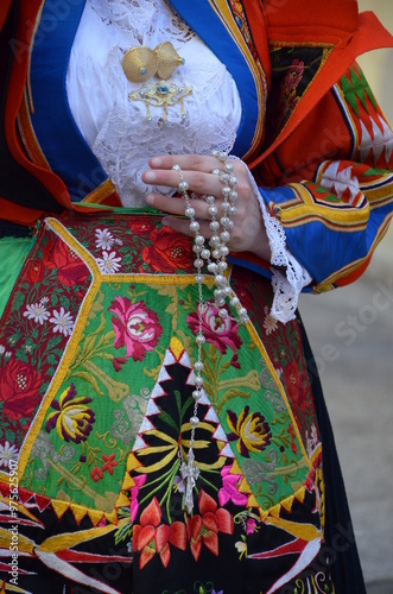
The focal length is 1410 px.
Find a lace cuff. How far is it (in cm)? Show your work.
Pixel: (281, 260)
Edges: (248, 170), (293, 318)
Apparent span = sqrt((293 - 248)**2 + (318 - 170)**2) = 155 px
Real span ~ 17.0 cm
Depth = focal length * real span / apparent span = 1410 * 17.0 / 155 = 154.6 cm
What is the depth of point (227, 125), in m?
1.566
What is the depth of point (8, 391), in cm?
148.1
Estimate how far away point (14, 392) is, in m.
1.478
